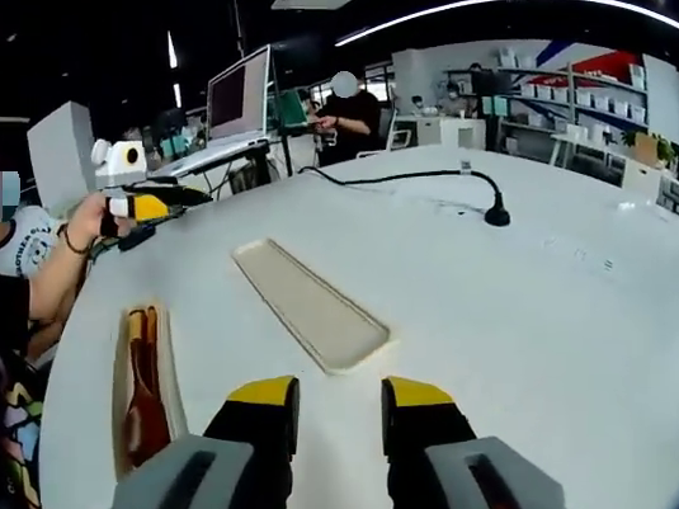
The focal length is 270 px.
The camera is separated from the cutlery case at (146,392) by 0.132 m.
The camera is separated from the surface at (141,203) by 0.228 m.
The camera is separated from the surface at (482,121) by 3.212 m.
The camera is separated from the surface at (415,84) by 4.543 m.
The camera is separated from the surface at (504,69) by 3.173 m.
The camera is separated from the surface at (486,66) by 3.405 m.
